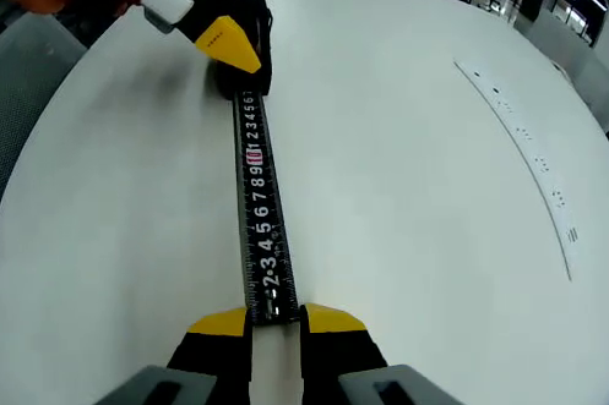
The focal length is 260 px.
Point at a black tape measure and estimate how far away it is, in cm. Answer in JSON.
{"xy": [270, 291], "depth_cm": 11.4}
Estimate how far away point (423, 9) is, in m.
0.39
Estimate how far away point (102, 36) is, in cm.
36.9
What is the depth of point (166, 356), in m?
0.11
